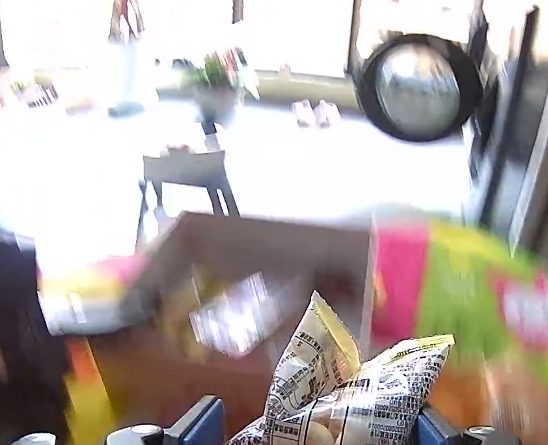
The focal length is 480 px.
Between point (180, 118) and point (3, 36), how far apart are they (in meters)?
2.018

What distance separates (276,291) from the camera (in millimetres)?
425

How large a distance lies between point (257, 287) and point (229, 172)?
0.985 metres

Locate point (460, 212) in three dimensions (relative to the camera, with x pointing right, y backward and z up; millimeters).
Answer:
(716, -1782, 51)

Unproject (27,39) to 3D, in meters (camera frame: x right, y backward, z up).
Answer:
(-1.877, -3.170, 1.442)

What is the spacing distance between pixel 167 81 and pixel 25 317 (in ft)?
9.316

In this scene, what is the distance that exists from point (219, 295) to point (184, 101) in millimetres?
2489

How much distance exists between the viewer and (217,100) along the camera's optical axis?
2.533 metres

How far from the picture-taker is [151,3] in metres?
2.793

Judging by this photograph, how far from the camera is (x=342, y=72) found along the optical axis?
275.5 cm

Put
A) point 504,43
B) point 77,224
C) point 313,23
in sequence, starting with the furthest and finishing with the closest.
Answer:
point 313,23
point 77,224
point 504,43

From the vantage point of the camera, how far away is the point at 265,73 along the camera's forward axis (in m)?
2.806

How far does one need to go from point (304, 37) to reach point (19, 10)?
85.98 inches

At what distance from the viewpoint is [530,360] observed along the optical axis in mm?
381

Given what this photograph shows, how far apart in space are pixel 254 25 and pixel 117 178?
141.9 cm

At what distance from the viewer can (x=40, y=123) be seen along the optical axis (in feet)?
8.562

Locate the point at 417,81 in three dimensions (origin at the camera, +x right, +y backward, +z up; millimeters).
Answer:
(565, -1847, 581)

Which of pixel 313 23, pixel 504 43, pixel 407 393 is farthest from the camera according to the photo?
pixel 313 23

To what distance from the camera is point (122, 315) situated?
0.312m

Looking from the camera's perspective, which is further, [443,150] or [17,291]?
[443,150]

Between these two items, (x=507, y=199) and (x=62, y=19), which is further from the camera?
(x=62, y=19)

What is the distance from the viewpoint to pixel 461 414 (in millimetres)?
335

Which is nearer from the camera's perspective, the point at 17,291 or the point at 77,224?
the point at 17,291
